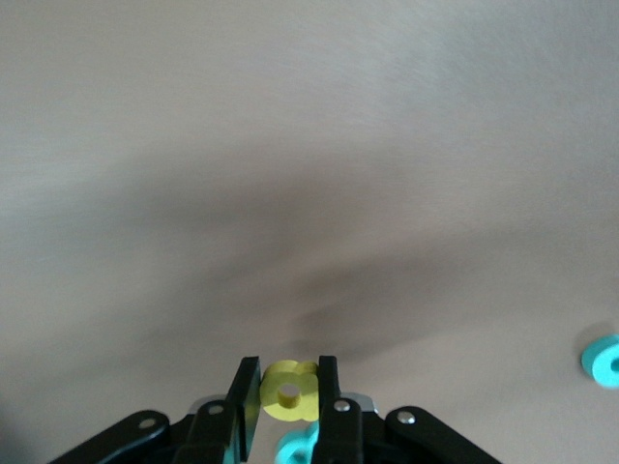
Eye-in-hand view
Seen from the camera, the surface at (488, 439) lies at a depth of 20.0 centimeters.
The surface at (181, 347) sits 18.2 centimeters from the camera.
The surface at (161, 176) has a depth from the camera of 15.8 centimeters.
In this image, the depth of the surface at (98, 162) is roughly 15.6 centimeters.
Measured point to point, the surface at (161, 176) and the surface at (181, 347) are 8.3 centimeters apart.
